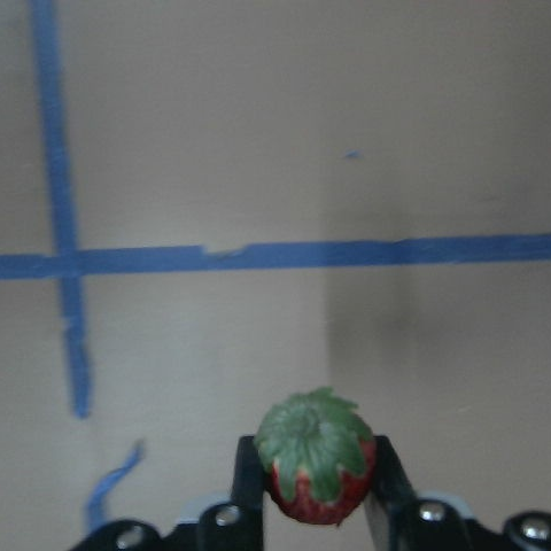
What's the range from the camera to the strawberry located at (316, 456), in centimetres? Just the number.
12.5
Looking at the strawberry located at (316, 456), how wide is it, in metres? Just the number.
0.029
